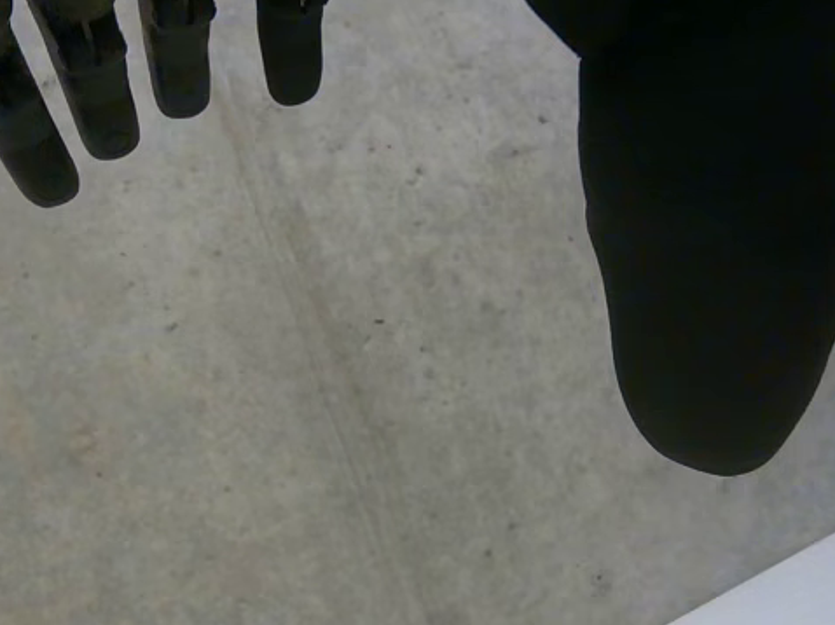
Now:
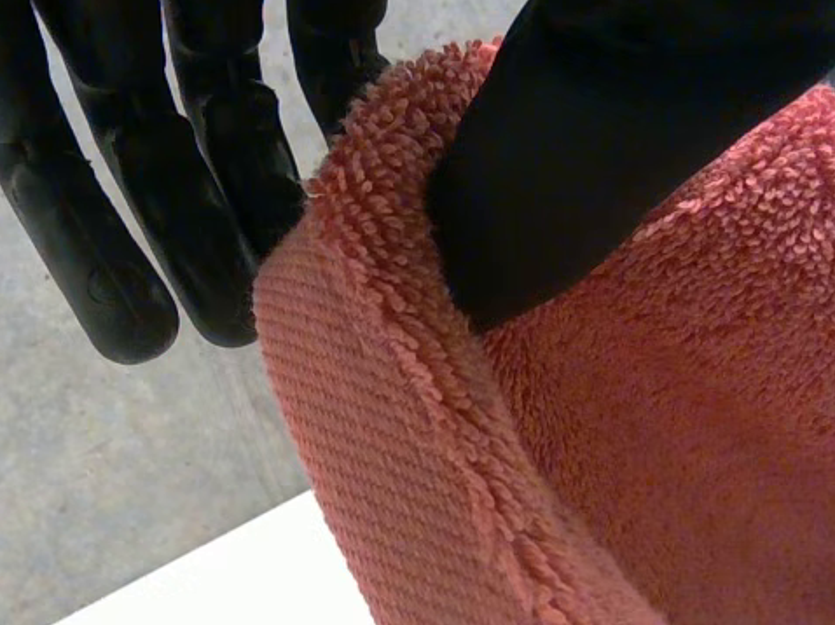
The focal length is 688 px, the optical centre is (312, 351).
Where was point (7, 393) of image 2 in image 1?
[185, 608]
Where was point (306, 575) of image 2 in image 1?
out of view
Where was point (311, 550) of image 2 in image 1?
out of view
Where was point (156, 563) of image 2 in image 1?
out of view
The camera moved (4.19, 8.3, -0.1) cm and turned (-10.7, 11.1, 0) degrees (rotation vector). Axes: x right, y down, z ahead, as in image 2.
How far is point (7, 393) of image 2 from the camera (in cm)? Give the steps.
In image 1: (185, 608)
Lens distortion: small
Without the rotation = (185, 608) rotated by (10.7, -11.1, 0) degrees = (50, 479)
Disparity in y = 479 - 393 = 86 px
Pixels from centre = 479 - 351 = 128 px
Depth = (focal length × move down - pixels from centre × move ahead) / disparity = (688 × 8.3 - 128 × (-0.1)) / 86 = (5710.4 - (-12.8)) / 86 = 5723.2 / 86 = 66.5 cm
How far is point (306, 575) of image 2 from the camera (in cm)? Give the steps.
In image 1: out of view, so can't triangulate
Depth ≈ 59.4 cm
